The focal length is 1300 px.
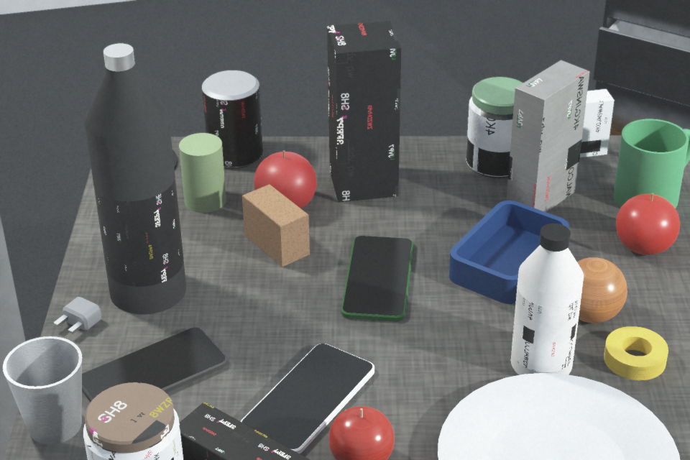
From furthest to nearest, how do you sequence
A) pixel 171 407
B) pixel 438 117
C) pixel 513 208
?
pixel 438 117, pixel 513 208, pixel 171 407

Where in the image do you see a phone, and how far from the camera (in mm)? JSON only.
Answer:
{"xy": [159, 364], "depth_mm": 1381}

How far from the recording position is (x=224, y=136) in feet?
5.483

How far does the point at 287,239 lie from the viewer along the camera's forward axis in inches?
59.57

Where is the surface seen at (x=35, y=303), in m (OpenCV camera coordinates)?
(-0.709, 0.169, 2.967)

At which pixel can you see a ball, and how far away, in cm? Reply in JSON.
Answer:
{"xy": [601, 290], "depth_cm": 139.6}

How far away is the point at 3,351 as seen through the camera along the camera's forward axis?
1.875 meters

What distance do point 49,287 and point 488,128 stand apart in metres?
1.653

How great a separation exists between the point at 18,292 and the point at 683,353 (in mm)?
1953

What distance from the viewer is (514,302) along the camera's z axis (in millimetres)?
1471

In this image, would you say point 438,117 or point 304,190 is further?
point 438,117

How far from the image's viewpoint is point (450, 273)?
150.3 centimetres

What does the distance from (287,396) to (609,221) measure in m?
0.502

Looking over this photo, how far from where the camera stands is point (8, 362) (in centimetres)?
127.2

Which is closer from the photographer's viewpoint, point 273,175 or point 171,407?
point 171,407

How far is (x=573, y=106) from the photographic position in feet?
5.108

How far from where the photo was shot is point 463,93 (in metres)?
3.725

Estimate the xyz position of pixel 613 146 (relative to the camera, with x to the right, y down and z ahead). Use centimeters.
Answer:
(36.0, -11.1, 173.8)

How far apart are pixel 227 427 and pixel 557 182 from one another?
1.867 feet
